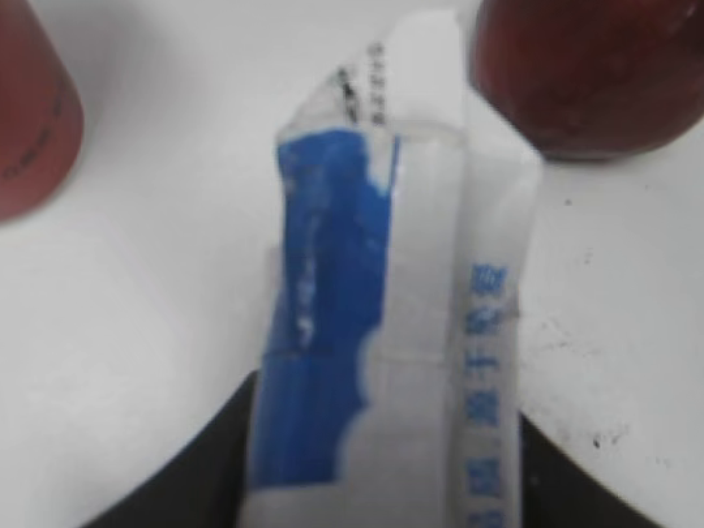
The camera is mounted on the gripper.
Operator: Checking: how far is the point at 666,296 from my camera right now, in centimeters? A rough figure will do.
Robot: 20 centimeters
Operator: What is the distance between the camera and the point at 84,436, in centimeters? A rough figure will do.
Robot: 16 centimeters
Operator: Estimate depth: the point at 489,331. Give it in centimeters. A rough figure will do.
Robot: 8 centimeters
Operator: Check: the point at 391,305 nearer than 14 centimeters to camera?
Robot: Yes
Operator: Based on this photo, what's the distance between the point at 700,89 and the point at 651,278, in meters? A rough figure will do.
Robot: 0.07 meters
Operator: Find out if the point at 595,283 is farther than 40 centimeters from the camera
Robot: No
